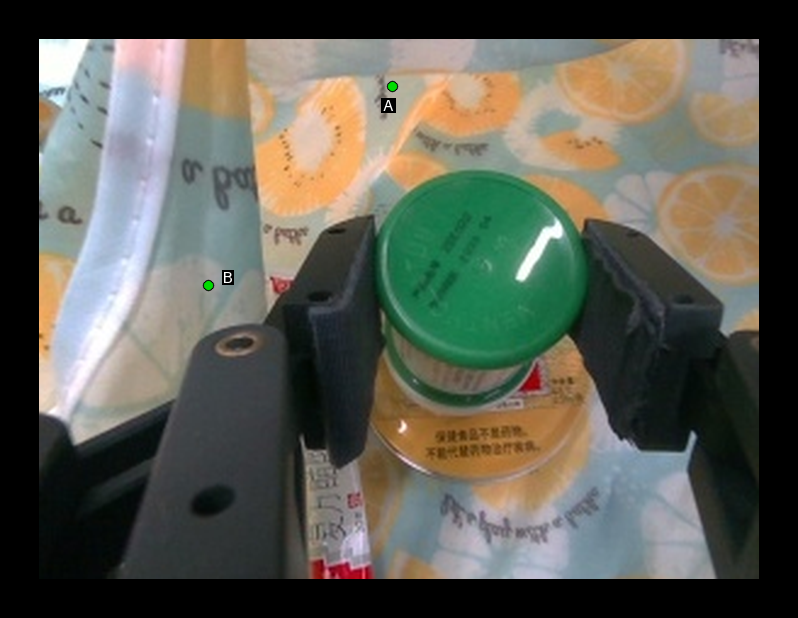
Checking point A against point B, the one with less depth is point B.
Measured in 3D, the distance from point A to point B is 127 mm.
